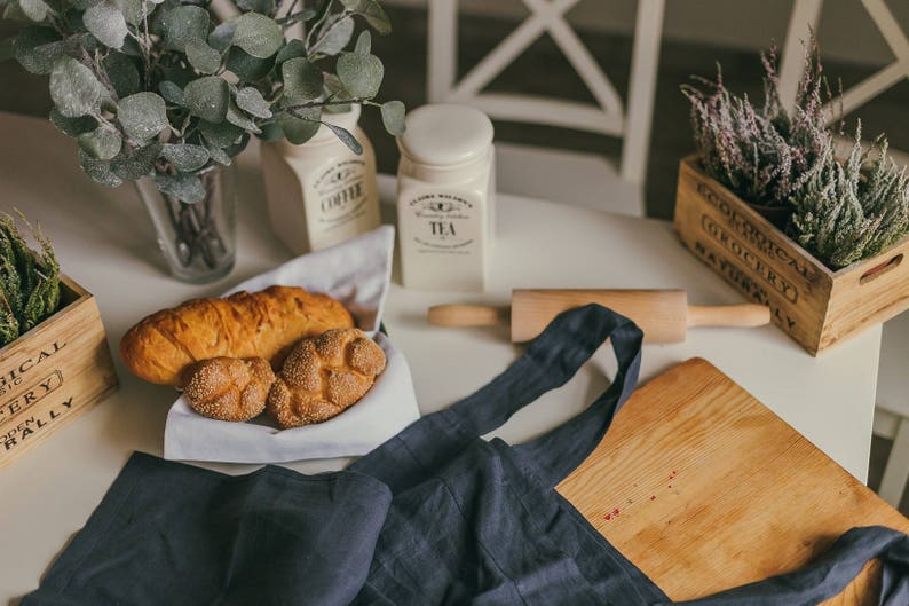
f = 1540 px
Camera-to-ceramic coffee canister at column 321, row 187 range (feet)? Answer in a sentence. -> The picture puts the ceramic coffee canister at column 321, row 187 at a depth of 5.9 feet.
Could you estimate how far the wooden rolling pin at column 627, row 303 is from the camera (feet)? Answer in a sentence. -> Judging by eye, the wooden rolling pin at column 627, row 303 is 5.7 feet from the camera.
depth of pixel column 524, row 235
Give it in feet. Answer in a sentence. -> Looking through the camera, pixel column 524, row 235 is about 6.3 feet away.
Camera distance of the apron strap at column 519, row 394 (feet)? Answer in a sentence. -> Relative to the camera, the apron strap at column 519, row 394 sits at a depth of 5.6 feet.
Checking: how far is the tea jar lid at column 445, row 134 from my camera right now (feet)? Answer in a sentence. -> The scene depth at the tea jar lid at column 445, row 134 is 5.7 feet.
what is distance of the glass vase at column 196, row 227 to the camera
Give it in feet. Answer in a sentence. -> The glass vase at column 196, row 227 sits 5.9 feet from the camera.
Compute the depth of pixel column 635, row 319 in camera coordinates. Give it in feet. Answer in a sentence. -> The camera is separated from pixel column 635, row 319 by 5.7 feet.
